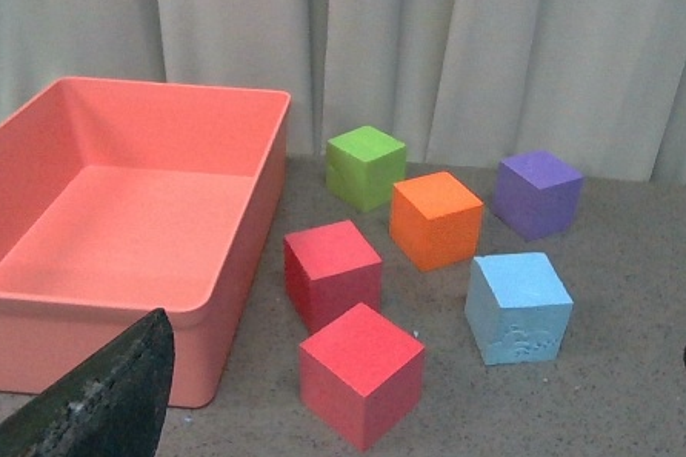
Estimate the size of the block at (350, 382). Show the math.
Physical size: about 7.9 cm
Edge pixels: (318, 415), (402, 331)
Size in the image = sqrt((402 - 318)^2 + (415 - 331)^2) = 119 px
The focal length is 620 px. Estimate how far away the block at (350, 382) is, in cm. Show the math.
Depth = focal length * physical size / size in the image = 620 * 7.9 / 119 = 41.2 cm
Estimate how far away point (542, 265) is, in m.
0.474
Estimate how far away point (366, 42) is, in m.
0.657
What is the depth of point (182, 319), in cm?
36.1
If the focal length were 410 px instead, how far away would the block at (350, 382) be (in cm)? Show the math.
Depth = focal length * physical size / size in the image = 410 * 7.9 / 119 = 27.2 cm
